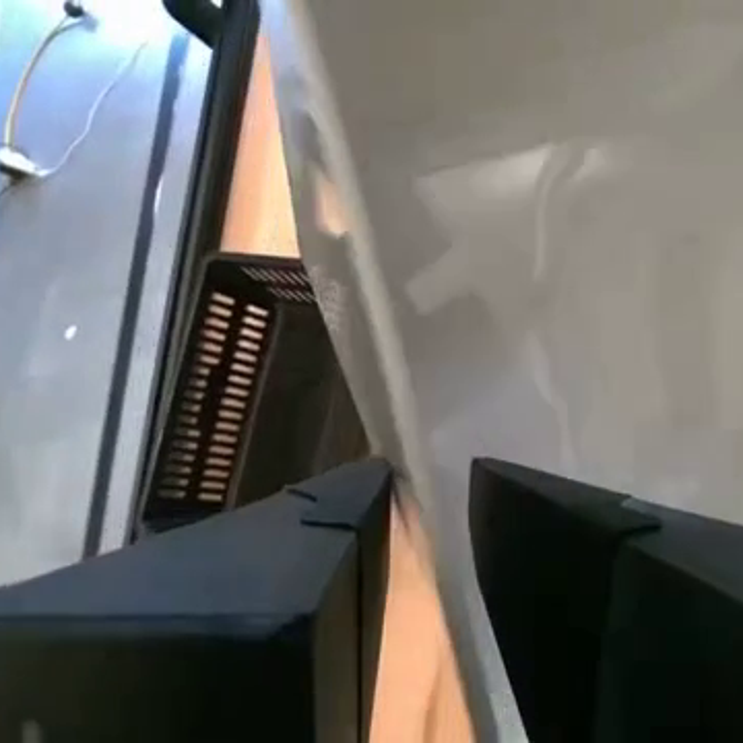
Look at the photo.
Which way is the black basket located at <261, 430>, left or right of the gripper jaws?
left
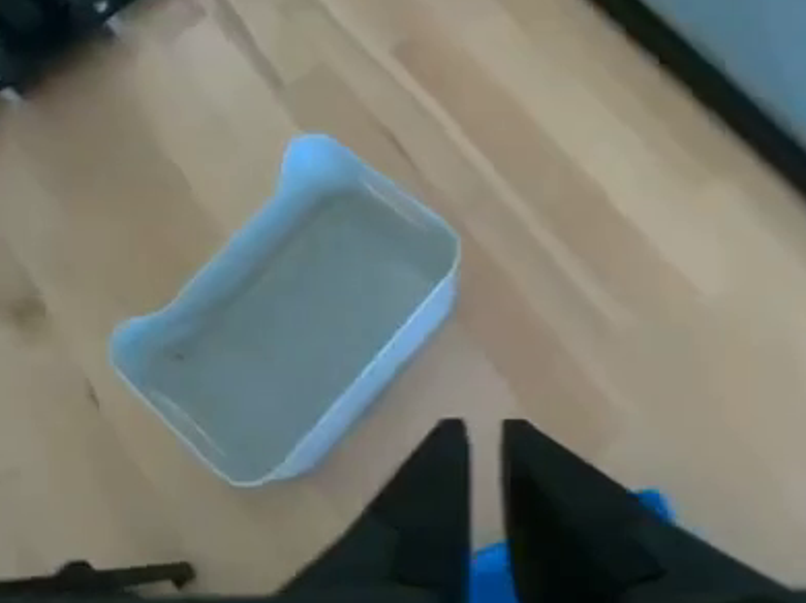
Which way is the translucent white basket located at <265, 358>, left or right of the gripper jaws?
left
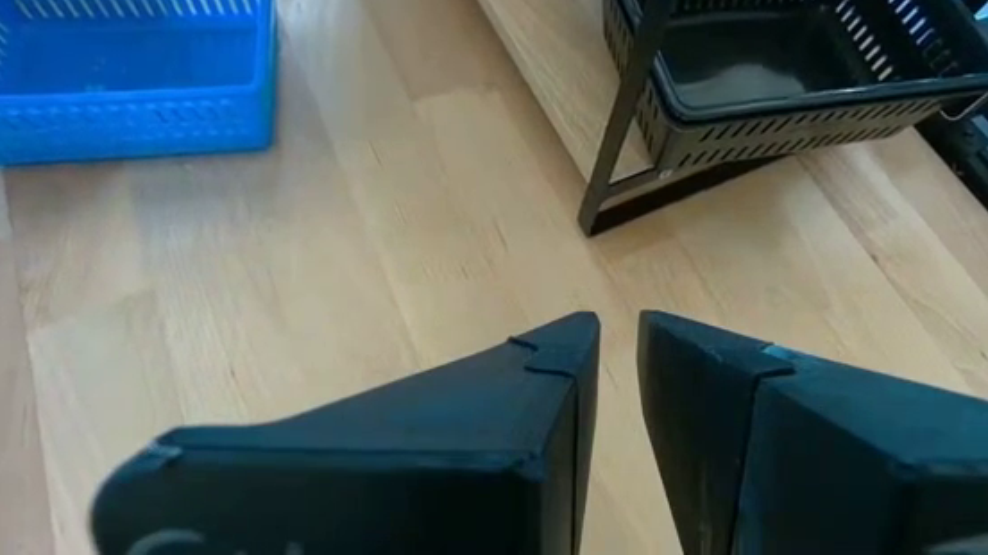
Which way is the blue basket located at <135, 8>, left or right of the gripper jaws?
left
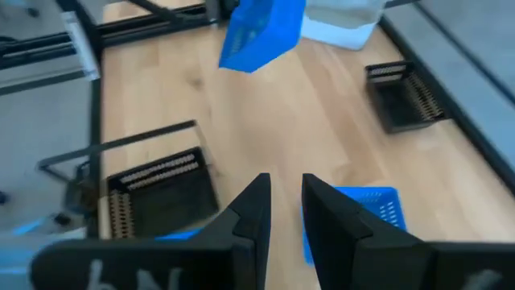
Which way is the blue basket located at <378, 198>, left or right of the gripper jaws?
right
